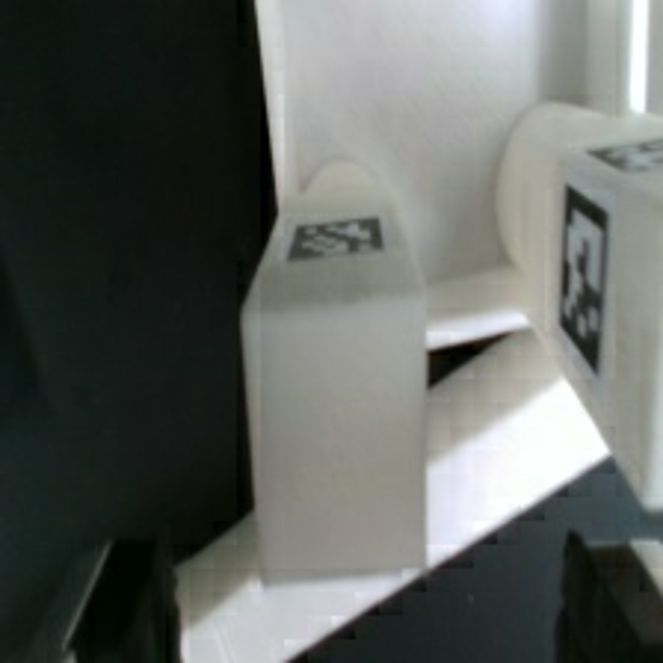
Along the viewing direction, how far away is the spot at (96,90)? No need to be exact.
roughly 16 centimetres
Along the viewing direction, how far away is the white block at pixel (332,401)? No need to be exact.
roughly 8 centimetres
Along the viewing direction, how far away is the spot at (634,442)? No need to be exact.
roughly 9 centimetres
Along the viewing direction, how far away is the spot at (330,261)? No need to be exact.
roughly 9 centimetres
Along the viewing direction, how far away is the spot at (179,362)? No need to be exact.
roughly 17 centimetres
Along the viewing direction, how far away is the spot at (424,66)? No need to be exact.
roughly 15 centimetres
